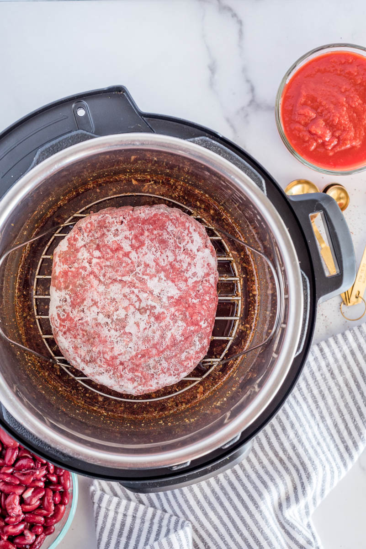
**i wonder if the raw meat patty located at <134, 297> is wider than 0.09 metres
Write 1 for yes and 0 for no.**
1

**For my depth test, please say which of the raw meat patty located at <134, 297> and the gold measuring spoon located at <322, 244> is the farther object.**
gold measuring spoon

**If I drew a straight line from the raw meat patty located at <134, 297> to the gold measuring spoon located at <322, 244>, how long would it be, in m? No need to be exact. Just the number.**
0.20

